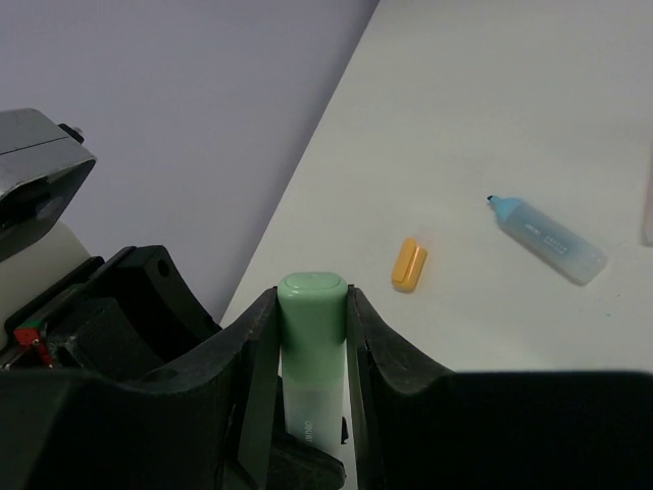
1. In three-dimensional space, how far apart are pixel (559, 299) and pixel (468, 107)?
20.9 cm
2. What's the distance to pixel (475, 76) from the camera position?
39.6 cm
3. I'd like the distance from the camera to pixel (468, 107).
38.7 cm
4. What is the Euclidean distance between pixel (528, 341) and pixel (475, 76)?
26.5 cm
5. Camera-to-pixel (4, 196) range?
10.2 cm
